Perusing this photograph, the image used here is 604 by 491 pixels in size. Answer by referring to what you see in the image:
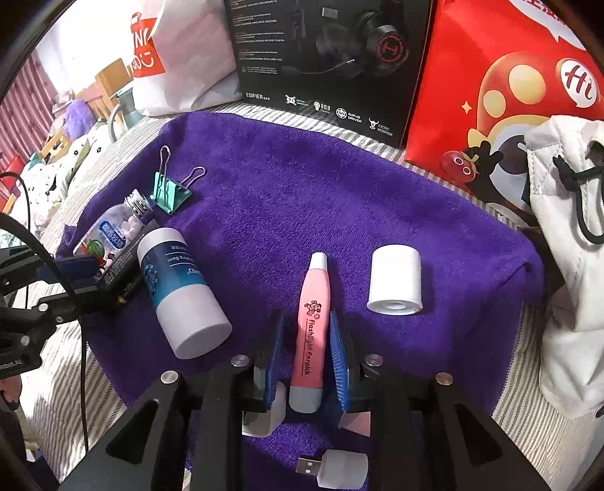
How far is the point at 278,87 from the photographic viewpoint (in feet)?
0.671

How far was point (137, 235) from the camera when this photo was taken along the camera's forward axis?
137mm

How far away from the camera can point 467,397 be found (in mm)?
52

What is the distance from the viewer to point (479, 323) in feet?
0.357

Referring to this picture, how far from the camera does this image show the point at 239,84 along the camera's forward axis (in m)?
0.229

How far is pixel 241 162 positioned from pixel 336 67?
0.402ft

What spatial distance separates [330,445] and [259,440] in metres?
0.038

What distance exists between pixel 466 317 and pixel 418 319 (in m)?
0.034

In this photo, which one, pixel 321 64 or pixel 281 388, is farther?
pixel 321 64

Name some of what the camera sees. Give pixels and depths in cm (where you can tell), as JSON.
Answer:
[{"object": "black box", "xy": [324, 56]}, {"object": "pink earpick", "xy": [311, 332], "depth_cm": 11.0}, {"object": "purple towel", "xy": [339, 196], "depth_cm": 15.7}]

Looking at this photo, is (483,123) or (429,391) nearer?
(429,391)

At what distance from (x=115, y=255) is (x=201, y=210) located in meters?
0.081

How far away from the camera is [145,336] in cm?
12.2

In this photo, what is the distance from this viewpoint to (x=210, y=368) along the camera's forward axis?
0.377 ft

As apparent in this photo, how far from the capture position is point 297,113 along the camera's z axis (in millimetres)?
224

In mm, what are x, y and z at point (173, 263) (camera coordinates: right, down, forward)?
(-72, 3, 110)

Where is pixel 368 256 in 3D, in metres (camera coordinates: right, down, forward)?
(0.038, -0.001, 0.140)

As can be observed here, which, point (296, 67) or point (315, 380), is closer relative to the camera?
point (315, 380)
